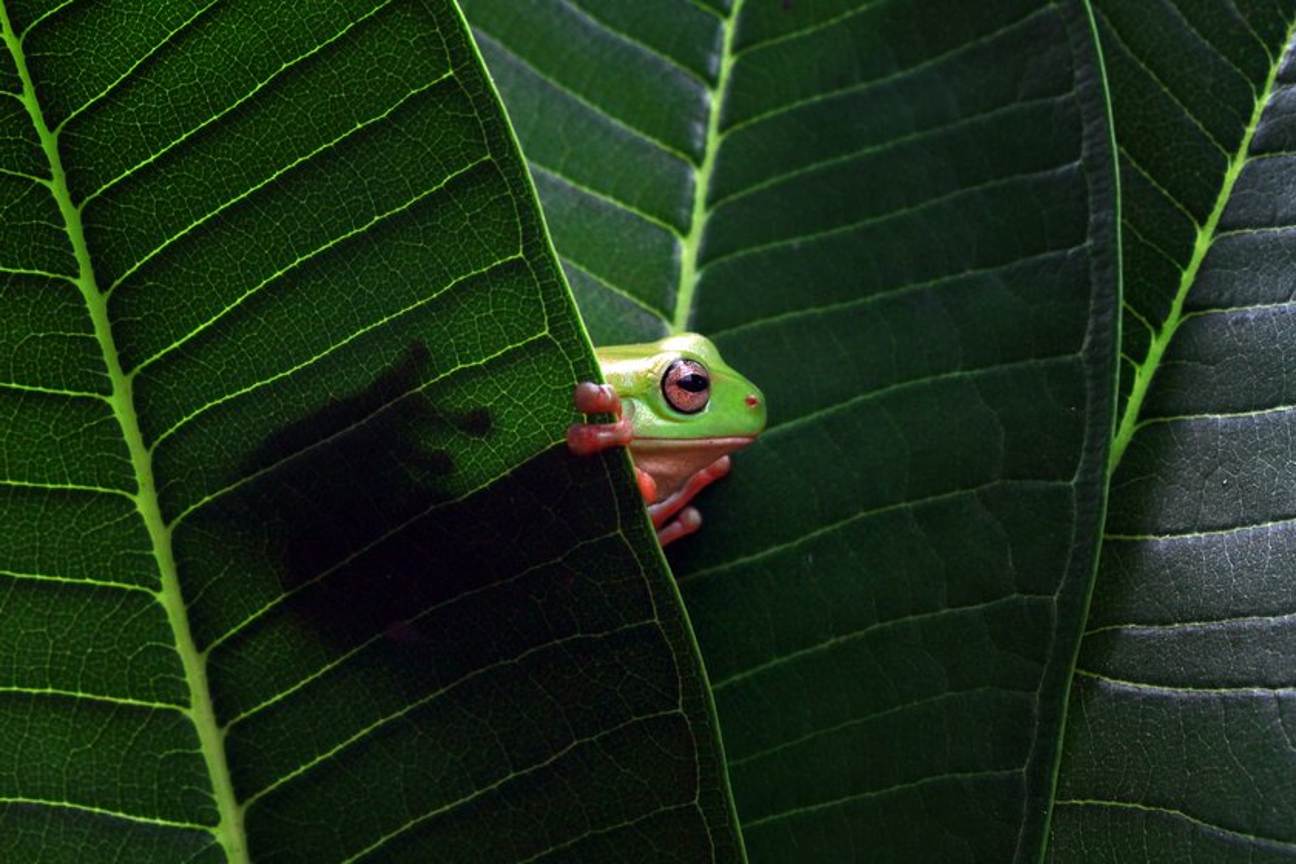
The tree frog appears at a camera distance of 27.9 centimeters.
